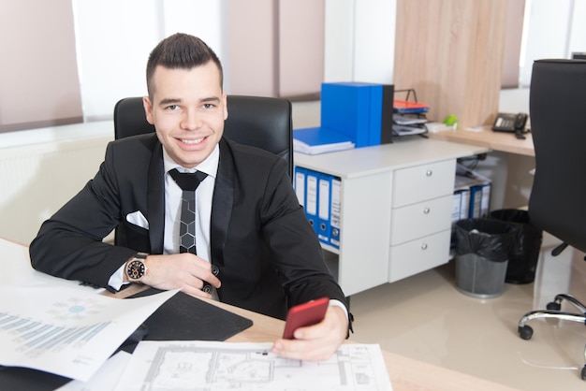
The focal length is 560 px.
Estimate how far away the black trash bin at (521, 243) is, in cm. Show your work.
Edges: (510, 208), (530, 283)
True span across the line of sight ≈ 40.4 cm
Span in pixels = √((530 - 510)² + (283 - 208)²) = 78 px
Depth = focal length × true span / span in pixels = 560 × 40.4 / 78 = 290.1 cm
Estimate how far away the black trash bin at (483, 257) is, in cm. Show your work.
Edges: (483, 218), (483, 297)
True span across the line of sight ≈ 39.2 cm
Span in pixels = 297 - 218 = 79 px
Depth = focal length × true span / span in pixels = 560 × 39.2 / 79 = 277.9 cm
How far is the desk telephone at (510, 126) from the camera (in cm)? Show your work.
Edges: (492, 130), (528, 130)
True span across the line of sight ≈ 20.1 cm
Span in pixels = 528 - 492 = 36 px
Depth = focal length × true span / span in pixels = 560 × 20.1 / 36 = 312.7 cm
